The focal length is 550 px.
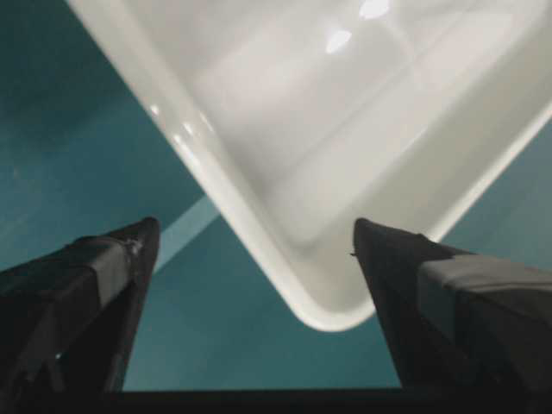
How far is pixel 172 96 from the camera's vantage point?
0.759ft

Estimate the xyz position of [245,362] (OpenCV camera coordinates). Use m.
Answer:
(-0.010, 0.080, 0.275)

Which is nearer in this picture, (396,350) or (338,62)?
(396,350)

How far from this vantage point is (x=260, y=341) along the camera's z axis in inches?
10.91

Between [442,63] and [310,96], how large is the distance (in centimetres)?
8.7

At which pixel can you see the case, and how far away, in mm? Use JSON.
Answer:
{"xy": [345, 129], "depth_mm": 277}

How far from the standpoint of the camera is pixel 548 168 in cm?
33.6

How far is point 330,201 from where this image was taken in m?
0.280

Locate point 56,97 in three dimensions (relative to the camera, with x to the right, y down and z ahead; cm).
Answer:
(-8.0, -4.1, 20.9)

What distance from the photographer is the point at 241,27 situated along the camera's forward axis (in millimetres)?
240

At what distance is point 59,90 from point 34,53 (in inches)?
0.63

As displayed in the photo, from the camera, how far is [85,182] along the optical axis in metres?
0.221

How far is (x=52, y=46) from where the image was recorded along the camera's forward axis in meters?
0.205

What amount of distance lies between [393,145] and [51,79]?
0.173 meters

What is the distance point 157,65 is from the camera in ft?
0.742

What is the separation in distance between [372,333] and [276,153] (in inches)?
4.85

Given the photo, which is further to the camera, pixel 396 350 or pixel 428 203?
pixel 428 203
